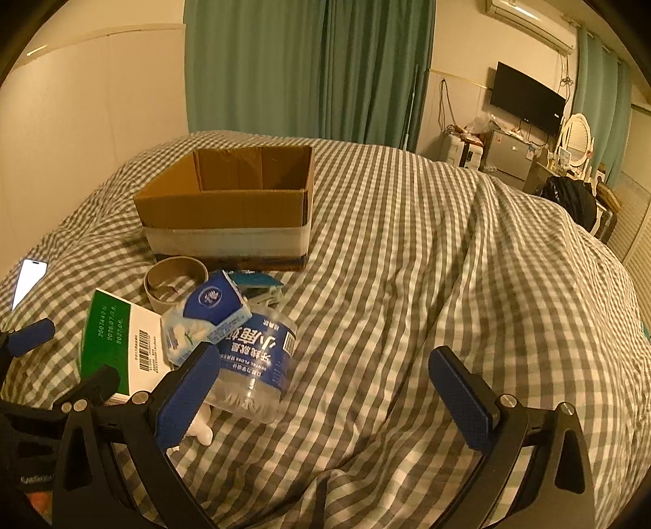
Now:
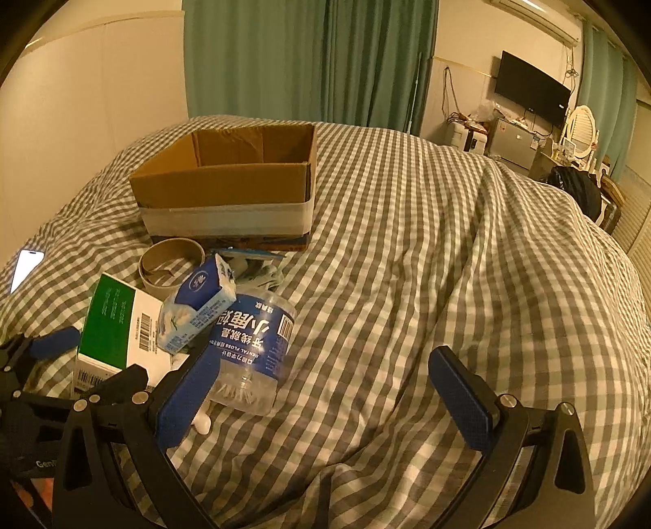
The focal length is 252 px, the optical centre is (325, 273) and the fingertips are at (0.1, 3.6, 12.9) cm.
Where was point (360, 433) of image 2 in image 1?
[354, 442]
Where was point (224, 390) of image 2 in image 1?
[230, 399]
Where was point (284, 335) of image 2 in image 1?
[288, 350]
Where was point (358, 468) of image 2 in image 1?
[352, 473]
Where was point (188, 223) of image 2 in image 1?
[191, 243]
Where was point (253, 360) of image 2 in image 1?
[261, 373]
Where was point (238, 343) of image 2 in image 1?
[247, 357]
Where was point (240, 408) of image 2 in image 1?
[245, 416]
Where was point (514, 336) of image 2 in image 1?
[498, 352]
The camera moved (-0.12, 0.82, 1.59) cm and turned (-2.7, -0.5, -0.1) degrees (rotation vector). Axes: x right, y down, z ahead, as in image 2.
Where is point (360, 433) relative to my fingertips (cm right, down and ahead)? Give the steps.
Match in image 1: (354, 442)
Lens distortion: too large to triangulate
Depth: about 16.2 cm
Right of the camera: about 2.7 cm
Down from the camera: about 12.2 cm
Offset = (right, down, depth) - fingertips = (2.7, 12.2, 16.2) - (0.1, 3.6, 12.9) = (2.6, 8.6, 3.3) cm
Would the fingertips close on that exact spot? no
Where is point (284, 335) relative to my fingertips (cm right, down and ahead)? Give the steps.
Match in image 1: (288, 350)
Lens distortion: small
Without the rotation = (288, 350) rotated by (2.7, 0.5, 0.1) degrees = (291, 337)
Disparity in x = 291 - 284 = 7 px, too small to triangulate
Depth: about 17.1 cm
Right of the camera: about -2.8 cm
Down from the camera: about 4.4 cm
Offset = (right, down, depth) - fingertips = (-2.8, 4.4, 17.1) - (0.1, 3.6, 12.9) = (-2.9, 0.8, 4.2) cm
Would the fingertips close on that exact spot? no
